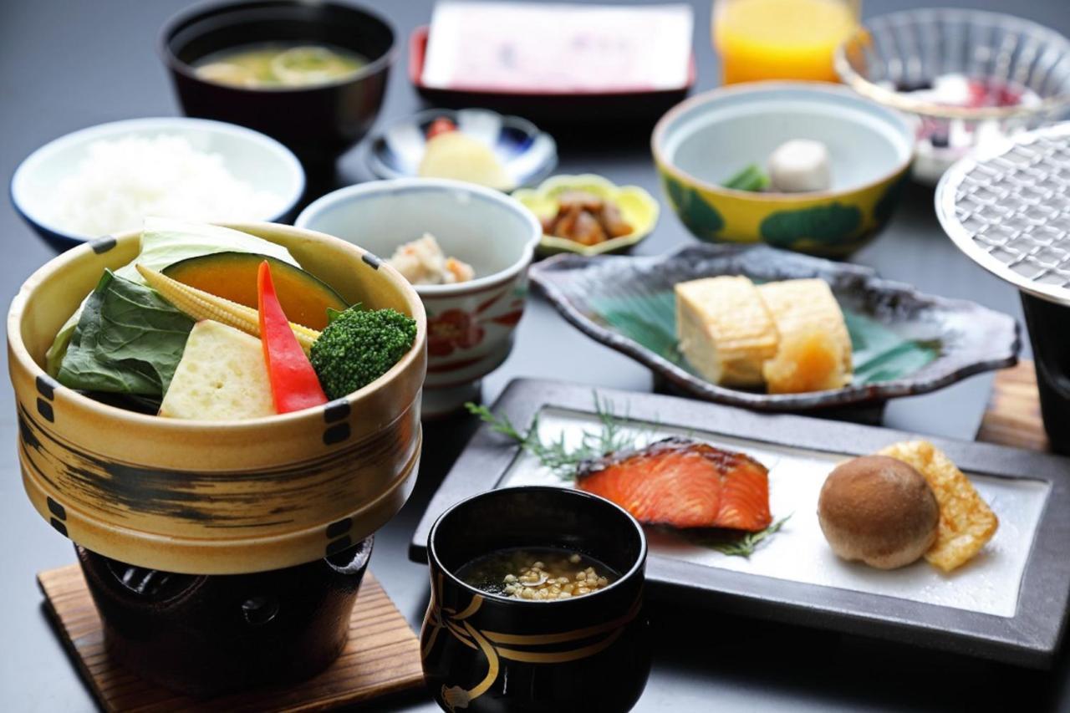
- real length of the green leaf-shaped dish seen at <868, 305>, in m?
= 0.205
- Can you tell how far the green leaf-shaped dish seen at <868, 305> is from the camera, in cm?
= 92.9
